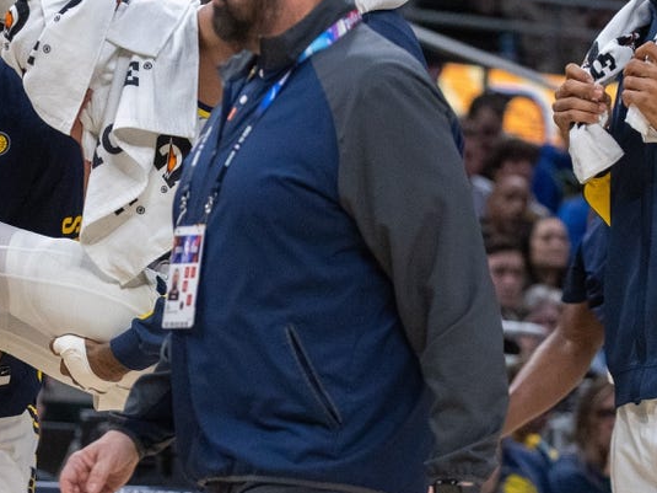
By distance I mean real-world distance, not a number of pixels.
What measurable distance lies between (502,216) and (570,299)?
26.8 feet

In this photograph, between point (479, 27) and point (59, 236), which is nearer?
point (59, 236)

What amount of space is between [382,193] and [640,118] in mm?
2618

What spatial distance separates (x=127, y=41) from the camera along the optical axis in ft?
28.6

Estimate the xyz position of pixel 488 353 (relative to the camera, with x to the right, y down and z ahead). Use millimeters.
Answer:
(270, 181, 6449)

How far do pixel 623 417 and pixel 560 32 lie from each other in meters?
15.7

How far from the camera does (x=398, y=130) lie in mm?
6522

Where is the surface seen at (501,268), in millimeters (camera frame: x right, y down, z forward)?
(778, 99, 17149)

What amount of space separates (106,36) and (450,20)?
631 inches

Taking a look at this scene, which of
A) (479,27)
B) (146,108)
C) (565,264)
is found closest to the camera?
(146,108)

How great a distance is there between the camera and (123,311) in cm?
868

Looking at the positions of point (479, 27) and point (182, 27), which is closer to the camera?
point (182, 27)

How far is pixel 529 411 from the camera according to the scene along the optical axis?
1051cm

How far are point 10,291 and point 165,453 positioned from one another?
4523 mm

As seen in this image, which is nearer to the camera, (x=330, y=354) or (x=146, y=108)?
(x=330, y=354)

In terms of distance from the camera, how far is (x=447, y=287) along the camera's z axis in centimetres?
644

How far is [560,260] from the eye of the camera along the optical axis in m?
17.9

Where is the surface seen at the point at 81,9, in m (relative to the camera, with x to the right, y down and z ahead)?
(-0.56, -0.54, 8.67)

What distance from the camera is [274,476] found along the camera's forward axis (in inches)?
258

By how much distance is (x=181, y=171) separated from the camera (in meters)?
8.67

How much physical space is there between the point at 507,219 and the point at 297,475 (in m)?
12.0

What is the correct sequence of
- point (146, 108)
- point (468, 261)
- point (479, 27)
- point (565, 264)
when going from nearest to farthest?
1. point (468, 261)
2. point (146, 108)
3. point (565, 264)
4. point (479, 27)

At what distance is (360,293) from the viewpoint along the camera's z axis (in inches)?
262
